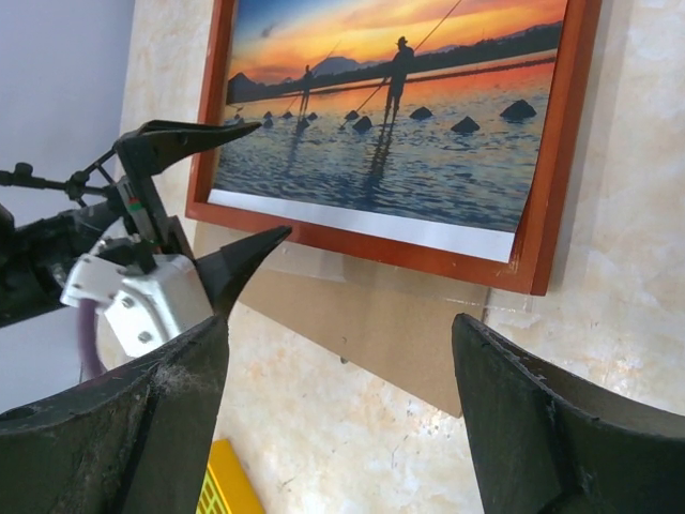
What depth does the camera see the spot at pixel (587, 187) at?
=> 9.6 inches
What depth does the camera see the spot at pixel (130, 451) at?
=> 3.2 inches
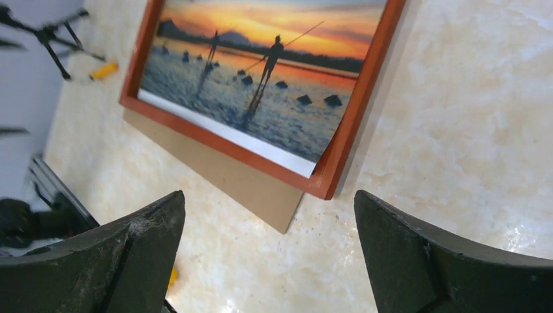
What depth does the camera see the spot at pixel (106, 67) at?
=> 22.9 inches
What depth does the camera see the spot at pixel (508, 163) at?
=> 8.9 inches
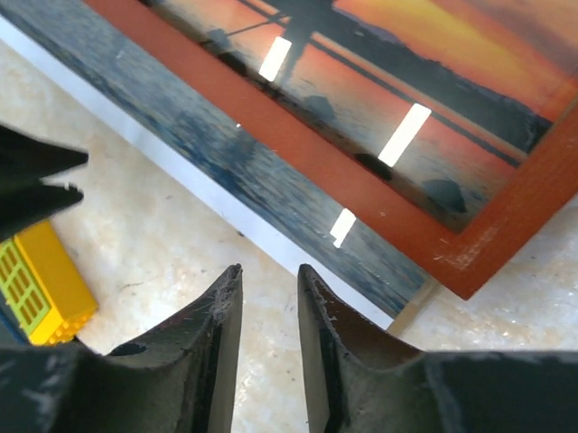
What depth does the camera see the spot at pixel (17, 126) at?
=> 13.3 inches
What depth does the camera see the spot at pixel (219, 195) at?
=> 9.6 inches
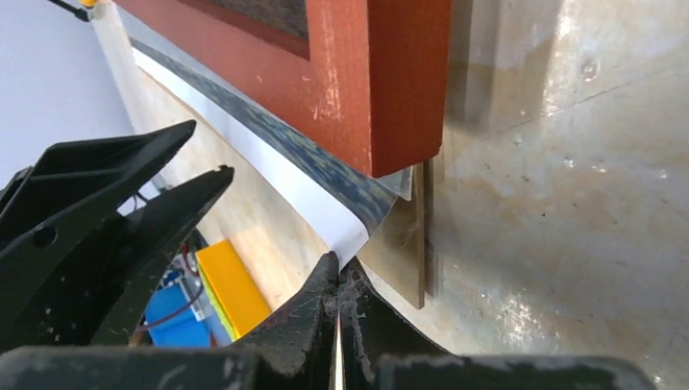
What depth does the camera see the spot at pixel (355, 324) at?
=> 3.4 inches
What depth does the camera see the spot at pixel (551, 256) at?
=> 3.7 inches
